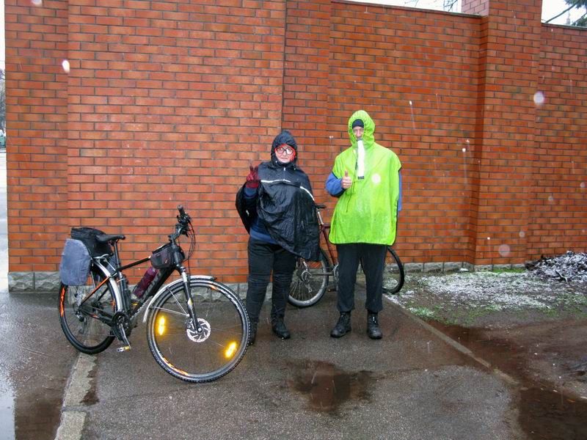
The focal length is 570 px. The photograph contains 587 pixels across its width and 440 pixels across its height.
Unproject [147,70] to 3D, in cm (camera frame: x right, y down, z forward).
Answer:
(-145, -148, 570)

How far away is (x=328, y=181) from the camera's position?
497 cm

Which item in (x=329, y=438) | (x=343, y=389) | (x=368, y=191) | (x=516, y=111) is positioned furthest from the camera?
(x=516, y=111)

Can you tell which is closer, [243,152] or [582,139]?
[243,152]

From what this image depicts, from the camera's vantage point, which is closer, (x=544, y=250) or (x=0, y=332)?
(x=0, y=332)

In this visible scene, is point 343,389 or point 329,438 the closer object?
point 329,438

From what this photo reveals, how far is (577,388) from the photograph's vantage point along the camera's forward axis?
4160 millimetres

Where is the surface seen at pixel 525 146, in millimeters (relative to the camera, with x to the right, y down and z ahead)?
(3056, -971, 7559)

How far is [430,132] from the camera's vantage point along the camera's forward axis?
7.42 metres

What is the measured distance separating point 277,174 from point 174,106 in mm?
1688

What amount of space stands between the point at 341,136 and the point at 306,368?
346cm

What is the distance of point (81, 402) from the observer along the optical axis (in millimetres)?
3777

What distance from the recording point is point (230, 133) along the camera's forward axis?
589cm

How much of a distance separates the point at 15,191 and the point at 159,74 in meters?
2.03

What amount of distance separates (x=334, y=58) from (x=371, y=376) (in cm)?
409

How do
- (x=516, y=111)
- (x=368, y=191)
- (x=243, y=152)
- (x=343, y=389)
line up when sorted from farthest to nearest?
1. (x=516, y=111)
2. (x=243, y=152)
3. (x=368, y=191)
4. (x=343, y=389)

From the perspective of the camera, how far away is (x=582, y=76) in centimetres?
794

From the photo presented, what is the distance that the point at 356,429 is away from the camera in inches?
138

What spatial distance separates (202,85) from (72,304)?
2.49m

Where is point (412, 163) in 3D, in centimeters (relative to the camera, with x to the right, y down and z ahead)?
(153, -72, 739)

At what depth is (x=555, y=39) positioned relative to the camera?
7.77 meters

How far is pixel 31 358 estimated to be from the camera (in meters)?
4.52

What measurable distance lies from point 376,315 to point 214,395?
1.85m
